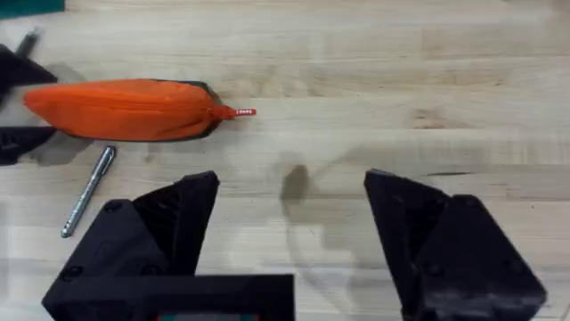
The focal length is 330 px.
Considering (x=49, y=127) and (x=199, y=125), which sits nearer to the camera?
(x=199, y=125)

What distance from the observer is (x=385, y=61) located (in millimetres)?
430

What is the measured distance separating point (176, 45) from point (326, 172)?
0.279 metres

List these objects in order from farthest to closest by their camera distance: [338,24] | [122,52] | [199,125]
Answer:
[122,52] > [338,24] > [199,125]

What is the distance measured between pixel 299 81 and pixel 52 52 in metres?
0.376

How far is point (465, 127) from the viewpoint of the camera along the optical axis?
1.351 feet

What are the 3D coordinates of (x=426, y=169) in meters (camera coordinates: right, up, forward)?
(0.174, -0.018, 0.413)

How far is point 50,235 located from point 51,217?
0.087ft

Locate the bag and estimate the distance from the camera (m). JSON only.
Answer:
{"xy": [125, 109], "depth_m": 0.369}

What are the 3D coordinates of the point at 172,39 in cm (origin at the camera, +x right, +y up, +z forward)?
(-16.7, 16.6, 46.6)

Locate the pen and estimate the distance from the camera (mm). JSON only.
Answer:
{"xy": [87, 191], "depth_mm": 456}

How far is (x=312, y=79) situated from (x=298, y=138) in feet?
0.268

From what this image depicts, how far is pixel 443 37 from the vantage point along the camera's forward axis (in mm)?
423

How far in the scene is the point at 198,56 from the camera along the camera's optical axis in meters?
0.460

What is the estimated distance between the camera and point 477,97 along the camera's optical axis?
413mm

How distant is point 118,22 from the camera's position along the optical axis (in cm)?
47.8

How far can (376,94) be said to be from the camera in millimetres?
428

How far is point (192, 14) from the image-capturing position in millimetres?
466

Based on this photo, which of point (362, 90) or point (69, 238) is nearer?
point (362, 90)
